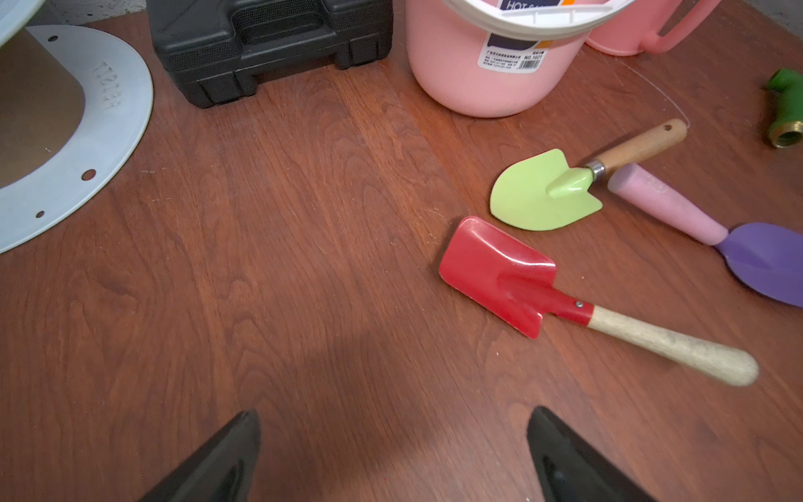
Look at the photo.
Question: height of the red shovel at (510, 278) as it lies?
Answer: It stands 4 cm high.

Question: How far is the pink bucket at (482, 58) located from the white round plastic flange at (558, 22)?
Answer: ~6 cm

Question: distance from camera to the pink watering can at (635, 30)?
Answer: The depth is 31 cm.

